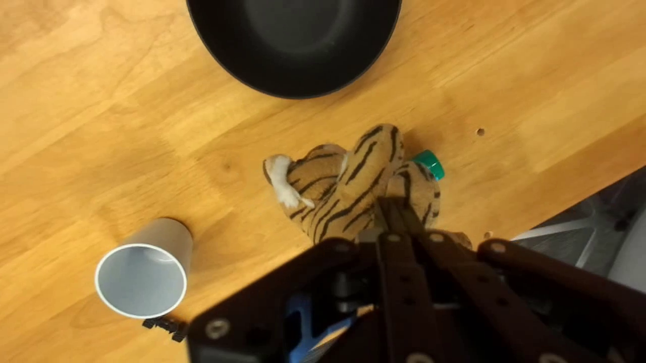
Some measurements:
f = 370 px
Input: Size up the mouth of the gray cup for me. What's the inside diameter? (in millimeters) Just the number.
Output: 71
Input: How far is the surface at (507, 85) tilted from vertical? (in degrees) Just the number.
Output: 90
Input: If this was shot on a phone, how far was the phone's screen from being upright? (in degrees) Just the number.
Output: 70
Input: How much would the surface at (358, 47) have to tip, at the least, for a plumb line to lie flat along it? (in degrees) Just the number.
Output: 23
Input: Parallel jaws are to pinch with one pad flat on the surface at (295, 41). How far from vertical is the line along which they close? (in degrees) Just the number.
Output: 4
